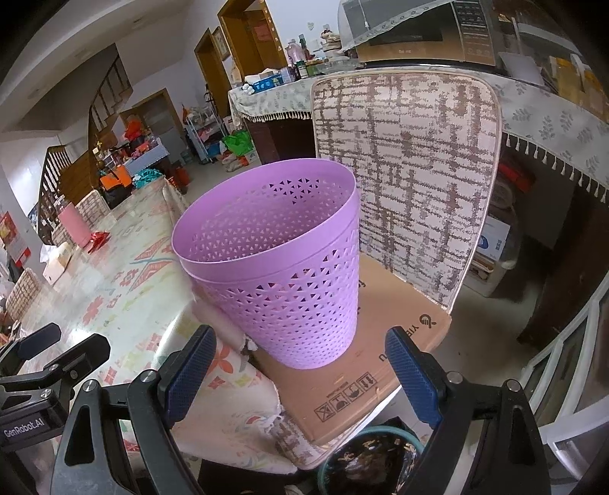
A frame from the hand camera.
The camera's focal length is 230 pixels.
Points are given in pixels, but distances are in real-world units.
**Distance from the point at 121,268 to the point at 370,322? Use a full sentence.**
From the point at 370,322 to the point at 121,268 it is 40.9 cm.

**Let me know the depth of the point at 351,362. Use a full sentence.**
Along the camera's viewing axis, the point at 351,362 is 33.2 cm out.

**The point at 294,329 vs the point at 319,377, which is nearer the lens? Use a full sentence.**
Comparing the point at 294,329 with the point at 319,377, the nearer to the camera is the point at 294,329.

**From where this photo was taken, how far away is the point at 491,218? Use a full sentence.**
The point at 491,218 is at a depth of 56.8 cm.

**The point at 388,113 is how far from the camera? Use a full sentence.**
Measured from the camera, the point at 388,113 is 32.1 cm away.

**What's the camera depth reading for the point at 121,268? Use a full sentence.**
The point at 121,268 lies at roughly 27.6 cm from the camera.

